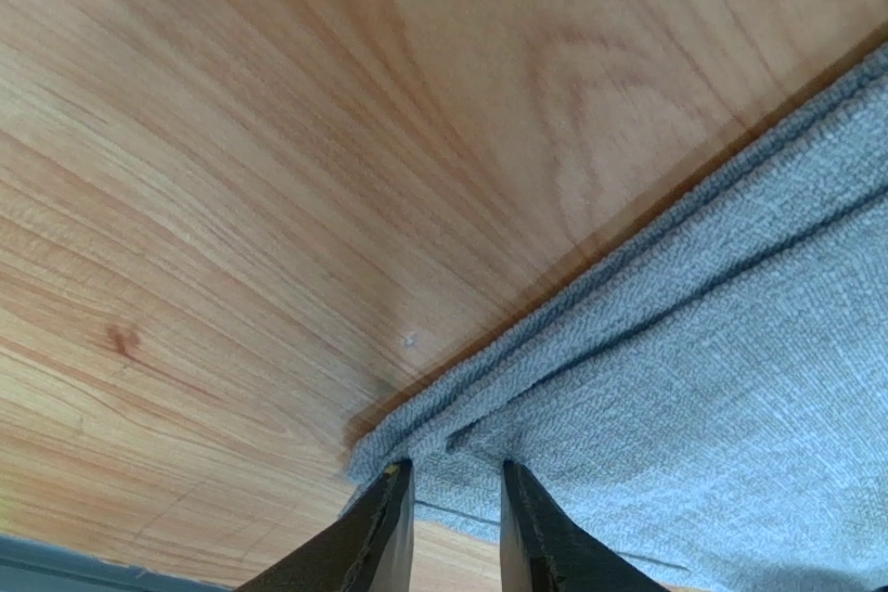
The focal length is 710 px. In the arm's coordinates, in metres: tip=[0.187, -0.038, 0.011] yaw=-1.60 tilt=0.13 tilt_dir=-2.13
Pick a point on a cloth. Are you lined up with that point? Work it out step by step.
Cloth: pixel (813, 401)
Going straight down, the gripper lands at: (454, 459)
Gap right in the image ≈ 0.075 m
Gap up in the image ≈ 0.013 m
Image right, in the arm's axes = (cos(yaw), sin(yaw)) = (cos(-1.60), sin(-1.60)) = (-0.029, -1.000)
Image up, in the arm's axes = (-sin(yaw), cos(yaw)) = (1.000, -0.029)
Move = gap right * image right + gap up * image up = 0.075 * (-0.029, -1.000) + 0.013 * (1.000, -0.029) = (0.011, -0.075) m
Goal = tip + move = (0.187, -0.038) + (0.011, -0.075) = (0.198, -0.113) m
Length of the move = sqrt(0.011^2 + (-0.075)^2) = 0.076 m
Lined up (within 0.02 m)? 0.076 >= 0.02, so no
